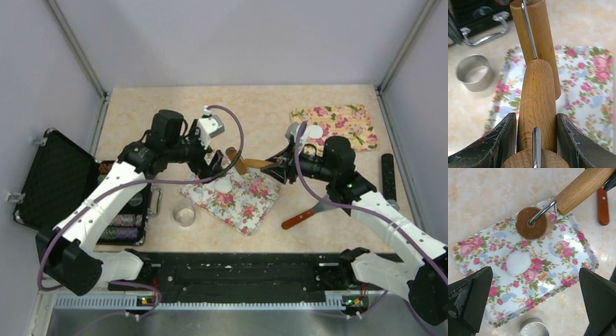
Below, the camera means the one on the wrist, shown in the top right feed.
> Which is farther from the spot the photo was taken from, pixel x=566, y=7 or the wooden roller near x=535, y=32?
It would be pixel x=566, y=7.
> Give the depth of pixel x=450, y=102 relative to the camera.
Roughly 43.9 cm from the viewpoint.
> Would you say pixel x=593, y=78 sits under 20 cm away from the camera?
No
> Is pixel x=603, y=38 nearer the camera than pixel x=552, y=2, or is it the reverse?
Pixel x=603, y=38, by the look of it.
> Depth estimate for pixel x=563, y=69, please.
Looks like 42.7 cm.
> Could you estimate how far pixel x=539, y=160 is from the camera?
Estimated at 8.5 cm.
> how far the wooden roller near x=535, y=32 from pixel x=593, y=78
Roughly 25.7 cm.
